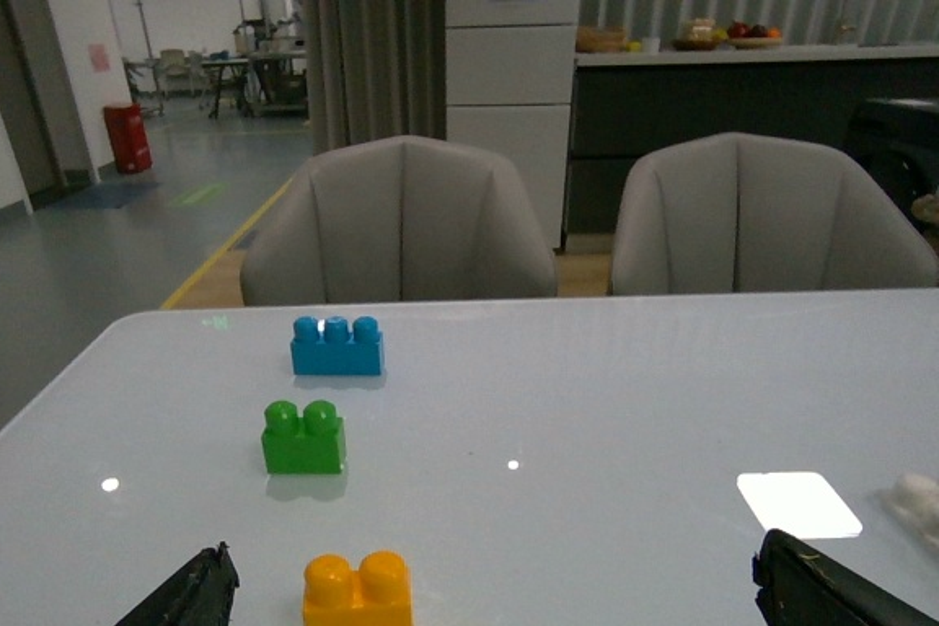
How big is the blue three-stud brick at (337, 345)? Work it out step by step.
Real span ≈ 9.9 cm
Edges: (290, 345), (382, 345)
Apparent span = 382 - 290 = 92 px
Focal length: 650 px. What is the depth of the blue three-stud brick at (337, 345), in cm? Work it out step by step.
Distance from the camera = focal length × real span / apparent span = 650 × 9.9 / 92 = 69.9 cm
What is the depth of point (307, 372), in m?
0.714
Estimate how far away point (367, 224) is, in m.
0.980
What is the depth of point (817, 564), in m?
0.087
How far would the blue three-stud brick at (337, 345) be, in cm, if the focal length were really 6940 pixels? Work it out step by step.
Distance from the camera = focal length × real span / apparent span = 6940 × 9.9 / 92 = 746.8 cm
